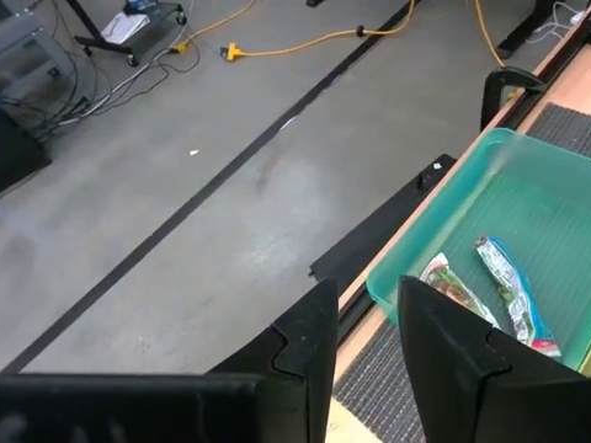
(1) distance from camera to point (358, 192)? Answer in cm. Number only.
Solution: 151.2
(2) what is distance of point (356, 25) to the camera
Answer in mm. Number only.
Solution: 2212
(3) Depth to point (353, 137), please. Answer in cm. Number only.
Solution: 169.6
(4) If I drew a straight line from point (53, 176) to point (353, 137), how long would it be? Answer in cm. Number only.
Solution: 152.9
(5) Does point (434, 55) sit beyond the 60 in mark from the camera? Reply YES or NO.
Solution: YES.
